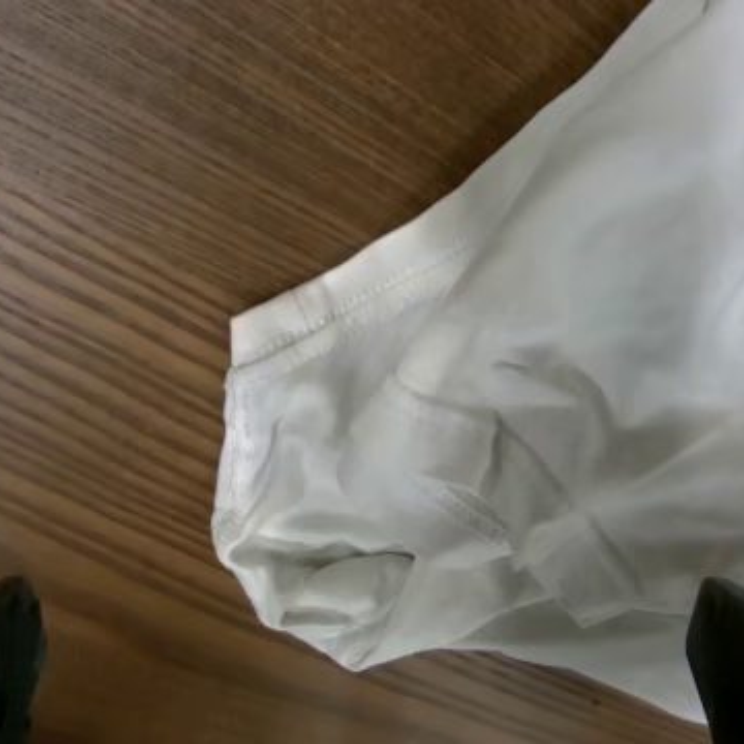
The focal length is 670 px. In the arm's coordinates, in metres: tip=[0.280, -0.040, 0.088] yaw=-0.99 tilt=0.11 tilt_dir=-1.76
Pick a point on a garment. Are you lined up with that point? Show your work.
Garment: at (656, 379)
Spot straight below the gripper: (340, 309)
Error right in the picture ≈ 0.092 m
Error up in the picture ≈ -0.022 m
Picture right, in the arm's axes = (cos(yaw), sin(yaw)) = (cos(-0.99), sin(-0.99)) = (0.549, -0.836)
Picture up, in the arm's axes = (-sin(yaw), cos(yaw)) = (0.836, 0.549)
Move = error right × picture right + error up × picture up = 0.092 × (0.549, -0.836) + (-0.022) × (0.836, 0.549) = (0.032, -0.089) m
Goal = tip + move = (0.280, -0.040) + (0.032, -0.089) = (0.312, -0.129) m
Length of the move = √(0.032² + (-0.089)²) = 0.095 m
Lined up (within 0.02 m)? 0.095 ≥ 0.02, so no
